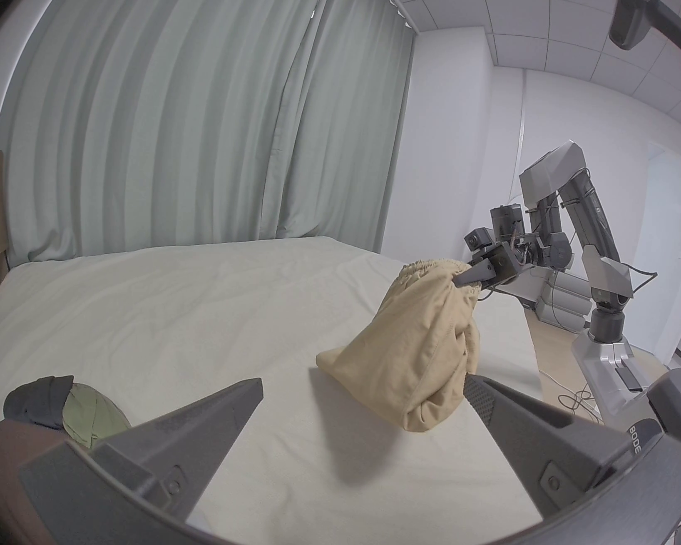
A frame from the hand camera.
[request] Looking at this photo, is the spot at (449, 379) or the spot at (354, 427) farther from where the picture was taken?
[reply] the spot at (354, 427)
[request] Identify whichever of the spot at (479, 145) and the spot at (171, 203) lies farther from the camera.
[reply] the spot at (479, 145)
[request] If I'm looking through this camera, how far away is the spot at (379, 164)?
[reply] 76.2 inches
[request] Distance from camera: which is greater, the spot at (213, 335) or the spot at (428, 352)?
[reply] the spot at (213, 335)
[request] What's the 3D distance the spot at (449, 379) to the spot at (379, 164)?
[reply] 83.0 inches
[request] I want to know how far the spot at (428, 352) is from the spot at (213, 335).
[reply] 16.2 inches
